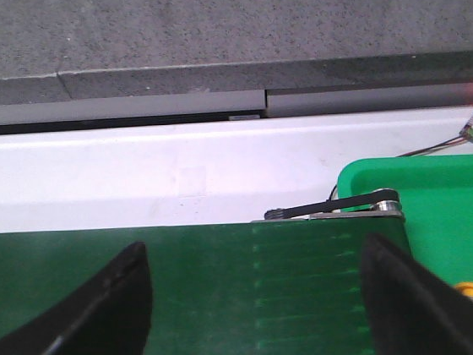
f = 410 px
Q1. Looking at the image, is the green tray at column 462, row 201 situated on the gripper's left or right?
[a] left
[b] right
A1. b

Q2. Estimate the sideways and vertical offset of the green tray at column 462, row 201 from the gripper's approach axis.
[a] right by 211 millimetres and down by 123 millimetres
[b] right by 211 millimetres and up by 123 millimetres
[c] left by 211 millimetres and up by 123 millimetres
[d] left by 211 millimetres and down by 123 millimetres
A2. a

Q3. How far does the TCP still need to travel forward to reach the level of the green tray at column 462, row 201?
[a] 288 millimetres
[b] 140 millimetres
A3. a

